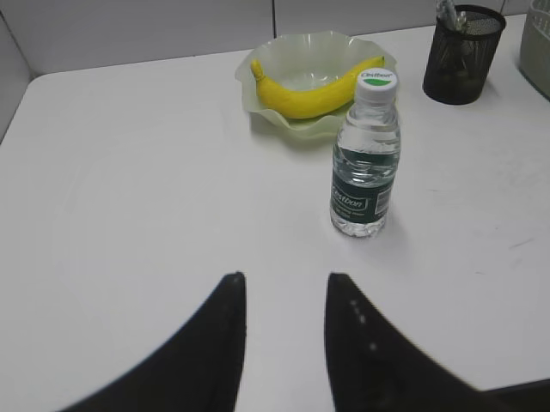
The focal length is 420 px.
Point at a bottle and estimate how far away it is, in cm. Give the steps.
Position in the image: (365, 158)
Endpoints: (332, 149), (399, 153)
Size in pixels = sqrt((399 - 332)^2 + (153 - 149)^2) = 67 px
Actual size: about 5.7 cm
Depth = focal length * actual size / size in pixels = 420 * 5.7 / 67 = 35.7 cm
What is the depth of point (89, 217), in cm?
46.9
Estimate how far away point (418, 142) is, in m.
0.525
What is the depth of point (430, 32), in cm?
71.0
